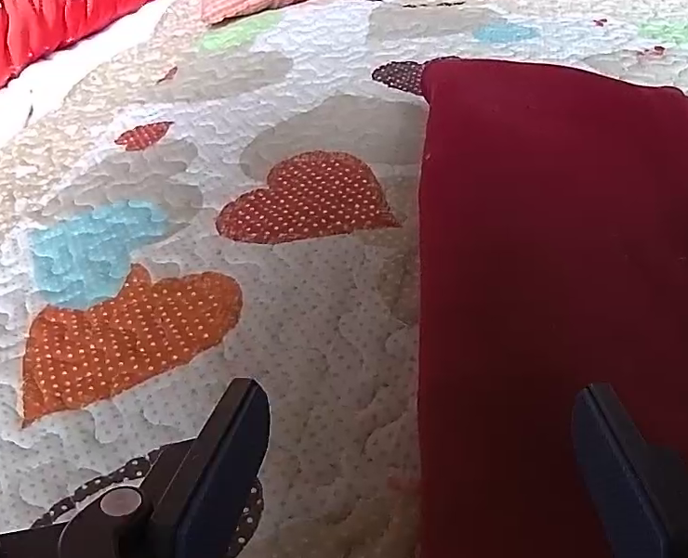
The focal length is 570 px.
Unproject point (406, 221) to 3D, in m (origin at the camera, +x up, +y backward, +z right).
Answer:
(0.029, -0.285, 0.031)

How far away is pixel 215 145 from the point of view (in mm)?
365

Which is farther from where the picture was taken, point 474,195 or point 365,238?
point 365,238

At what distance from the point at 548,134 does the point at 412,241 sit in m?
0.085

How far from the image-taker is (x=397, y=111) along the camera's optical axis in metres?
0.367

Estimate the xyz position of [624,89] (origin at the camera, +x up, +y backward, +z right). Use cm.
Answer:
(8.9, -23.3, 12.9)

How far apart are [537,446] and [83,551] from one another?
0.117 metres

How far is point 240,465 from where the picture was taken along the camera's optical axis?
9.7cm

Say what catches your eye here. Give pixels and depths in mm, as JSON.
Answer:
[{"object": "heart-patterned quilt", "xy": [128, 317], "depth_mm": 257}, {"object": "dark red garment", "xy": [620, 298], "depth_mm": 161}]

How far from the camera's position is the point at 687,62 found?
15.18 inches

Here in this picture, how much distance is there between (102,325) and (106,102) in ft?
0.894

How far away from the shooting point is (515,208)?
0.638 ft

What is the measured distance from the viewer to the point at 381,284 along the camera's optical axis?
0.254 m

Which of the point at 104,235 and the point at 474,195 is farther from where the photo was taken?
the point at 104,235

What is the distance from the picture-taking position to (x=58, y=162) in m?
0.382

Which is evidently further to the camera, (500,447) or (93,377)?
(93,377)

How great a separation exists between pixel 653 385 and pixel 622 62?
1.163 feet

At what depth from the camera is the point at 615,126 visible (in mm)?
214
